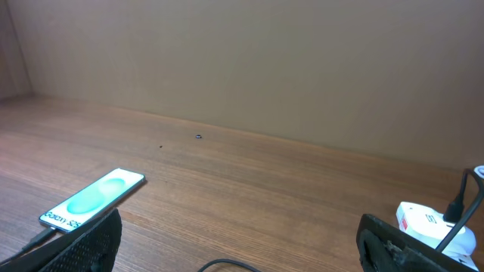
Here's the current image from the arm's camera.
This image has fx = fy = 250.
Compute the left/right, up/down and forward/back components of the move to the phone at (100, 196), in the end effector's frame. 8.6 inches left, 6.8 inches down, 9.2 inches forward
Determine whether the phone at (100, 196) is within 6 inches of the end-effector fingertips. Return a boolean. False
